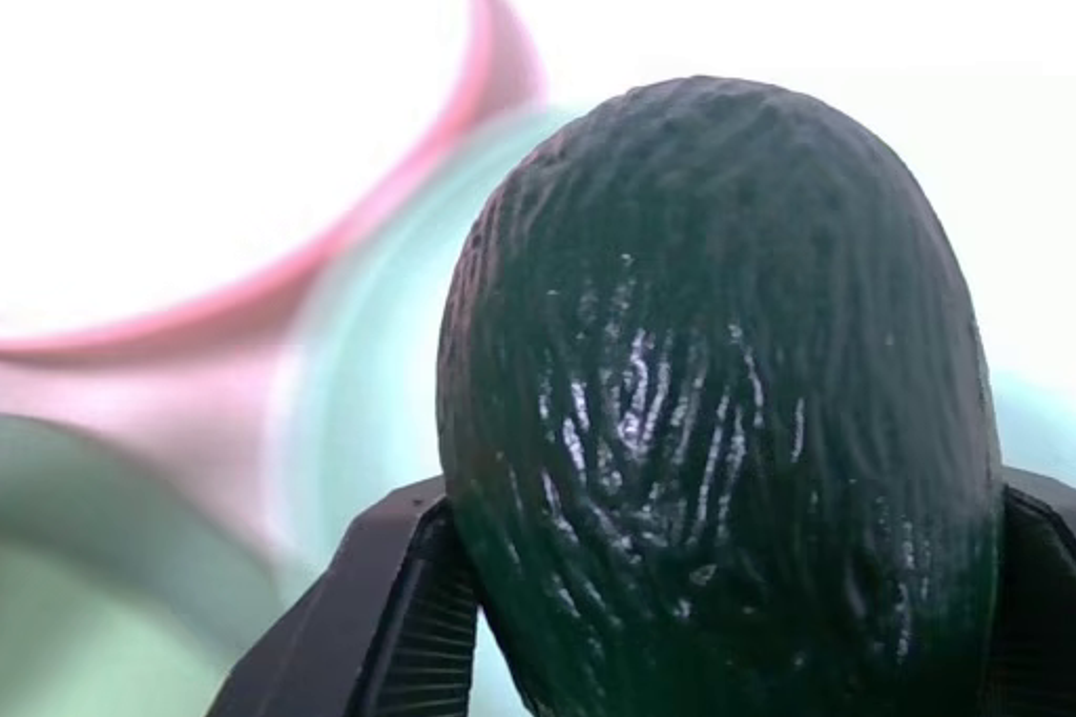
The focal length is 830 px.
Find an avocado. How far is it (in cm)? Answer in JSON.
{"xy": [719, 440], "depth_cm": 6.4}
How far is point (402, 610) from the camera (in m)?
0.069
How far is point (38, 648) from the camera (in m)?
0.165
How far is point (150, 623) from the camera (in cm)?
16.9
